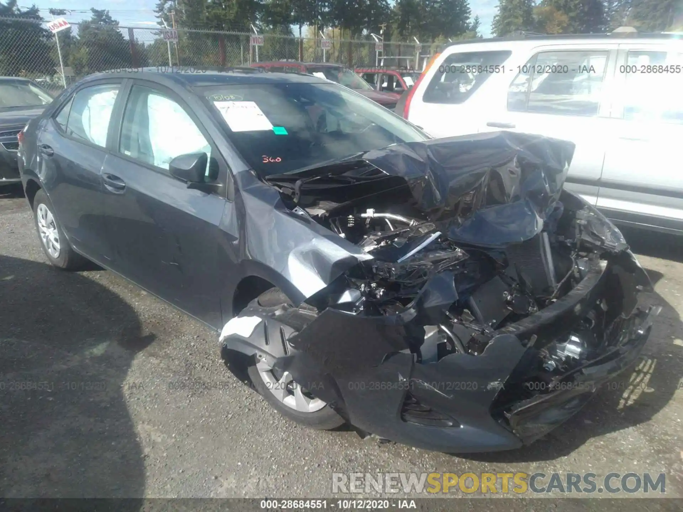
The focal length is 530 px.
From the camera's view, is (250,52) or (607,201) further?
(250,52)

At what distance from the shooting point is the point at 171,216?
3.03 metres

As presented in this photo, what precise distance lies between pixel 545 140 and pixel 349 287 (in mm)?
1777

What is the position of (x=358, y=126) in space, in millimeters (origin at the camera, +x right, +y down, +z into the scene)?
(118, -903, 3660)

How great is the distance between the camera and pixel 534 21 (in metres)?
46.9

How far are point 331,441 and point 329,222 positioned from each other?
110 cm

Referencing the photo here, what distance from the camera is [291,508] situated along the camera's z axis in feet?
7.44

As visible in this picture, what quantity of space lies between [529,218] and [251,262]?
1384 mm

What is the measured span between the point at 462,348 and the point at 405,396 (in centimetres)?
30

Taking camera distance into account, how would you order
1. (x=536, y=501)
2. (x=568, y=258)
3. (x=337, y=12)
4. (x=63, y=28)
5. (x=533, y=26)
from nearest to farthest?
(x=536, y=501)
(x=568, y=258)
(x=63, y=28)
(x=337, y=12)
(x=533, y=26)

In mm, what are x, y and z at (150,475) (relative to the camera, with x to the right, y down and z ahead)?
(-887, 1021, 2441)

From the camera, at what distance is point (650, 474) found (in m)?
2.42

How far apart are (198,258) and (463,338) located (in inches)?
61.3

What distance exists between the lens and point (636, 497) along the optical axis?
230 centimetres

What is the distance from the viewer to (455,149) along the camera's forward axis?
9.68 ft

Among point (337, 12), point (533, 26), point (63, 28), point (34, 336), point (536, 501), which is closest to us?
point (536, 501)

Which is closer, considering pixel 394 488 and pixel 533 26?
pixel 394 488

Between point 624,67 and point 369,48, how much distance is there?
67.1 feet

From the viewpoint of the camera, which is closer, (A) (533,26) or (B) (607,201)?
(B) (607,201)

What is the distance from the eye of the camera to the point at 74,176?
3.84 metres

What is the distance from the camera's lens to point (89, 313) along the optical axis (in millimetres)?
3941

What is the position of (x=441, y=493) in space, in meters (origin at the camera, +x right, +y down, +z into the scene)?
(0.44, 1.05, 2.33)

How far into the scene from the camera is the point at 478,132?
5.48 meters
